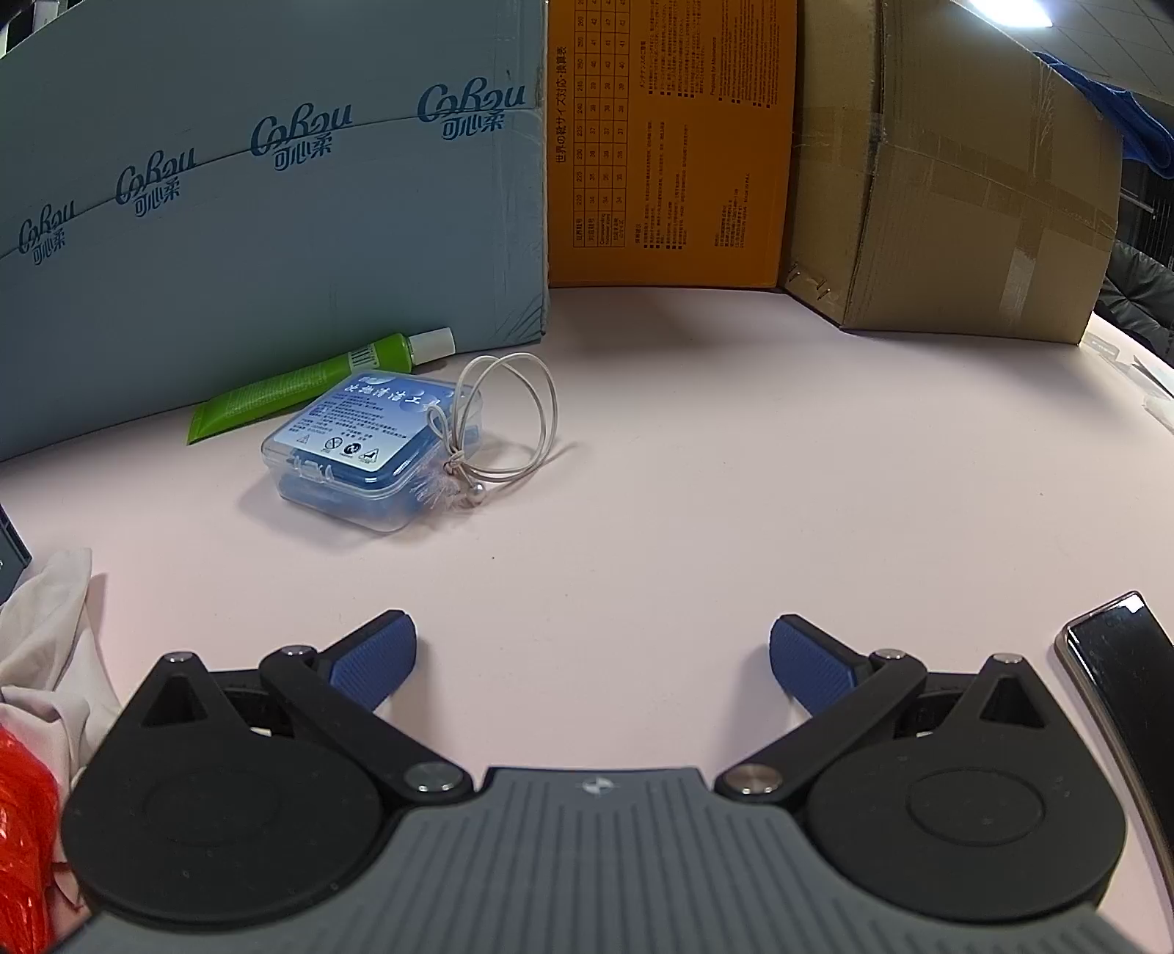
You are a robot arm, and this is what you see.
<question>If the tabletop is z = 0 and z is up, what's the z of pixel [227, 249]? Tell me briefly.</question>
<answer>Measured up from the tabletop, pixel [227, 249] is at 0.089 m.</answer>
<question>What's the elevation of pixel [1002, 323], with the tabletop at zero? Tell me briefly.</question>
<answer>Measured up from the tabletop, pixel [1002, 323] is at 0.017 m.</answer>
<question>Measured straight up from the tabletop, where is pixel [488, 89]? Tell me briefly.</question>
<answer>Pixel [488, 89] is 0.152 m above the tabletop.</answer>
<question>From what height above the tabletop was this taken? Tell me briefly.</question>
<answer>The camera is 0.130 m above the tabletop.</answer>
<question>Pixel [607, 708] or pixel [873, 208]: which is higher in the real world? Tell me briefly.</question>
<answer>The one that's higher is pixel [873, 208].</answer>
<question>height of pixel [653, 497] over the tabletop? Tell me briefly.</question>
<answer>Pixel [653, 497] is 0.000 m above the tabletop.</answer>
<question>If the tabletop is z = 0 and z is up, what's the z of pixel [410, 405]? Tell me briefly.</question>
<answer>Measured up from the tabletop, pixel [410, 405] is at 0.026 m.</answer>
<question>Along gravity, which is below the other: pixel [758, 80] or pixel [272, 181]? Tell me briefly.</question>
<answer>The one that's lower is pixel [272, 181].</answer>
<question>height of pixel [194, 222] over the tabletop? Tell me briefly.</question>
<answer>Pixel [194, 222] is 0.110 m above the tabletop.</answer>
